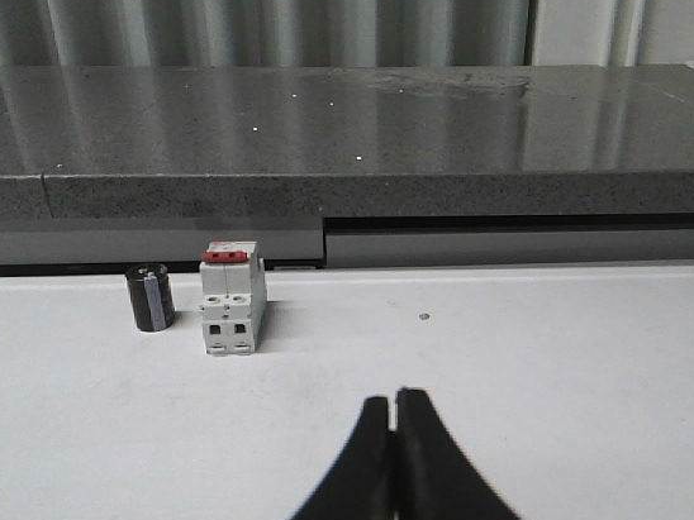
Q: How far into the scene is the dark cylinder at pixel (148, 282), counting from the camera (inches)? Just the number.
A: 18.6
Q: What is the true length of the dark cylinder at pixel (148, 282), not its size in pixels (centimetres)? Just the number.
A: 5.3
